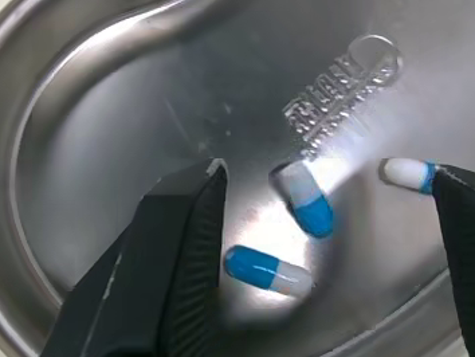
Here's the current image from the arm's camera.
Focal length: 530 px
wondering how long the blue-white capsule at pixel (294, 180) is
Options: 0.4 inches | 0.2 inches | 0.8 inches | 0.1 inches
0.8 inches
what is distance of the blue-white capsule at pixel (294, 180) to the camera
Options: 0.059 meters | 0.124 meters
0.124 meters
